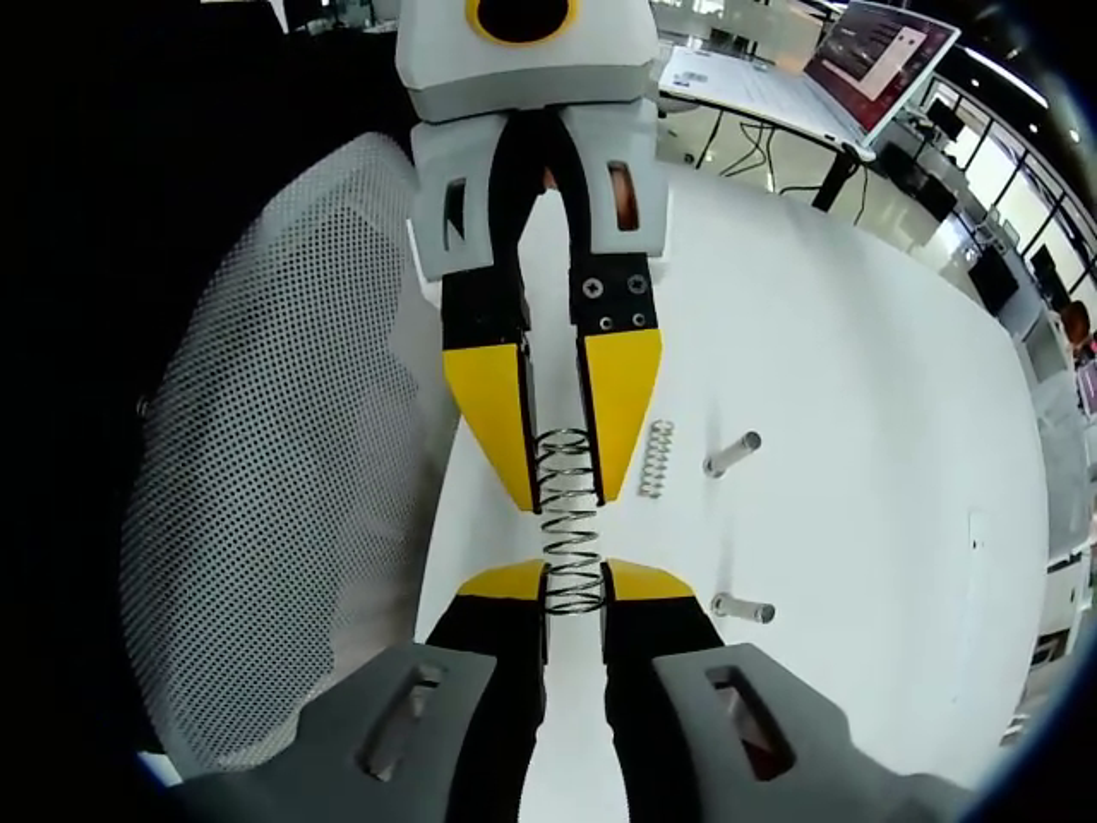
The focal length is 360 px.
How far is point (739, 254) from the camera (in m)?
0.331
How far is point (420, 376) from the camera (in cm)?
24.2
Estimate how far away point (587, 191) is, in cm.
9.5
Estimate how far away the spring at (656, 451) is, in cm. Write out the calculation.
True size: about 5.4 cm
Edge pixels: (648, 496), (663, 420)
Size in the image = sqrt((663 - 648)^2 + (496 - 420)^2) = 77 px
Depth = focal length * true size / size in the image = 360 * 5.4 / 77 = 25.2 cm
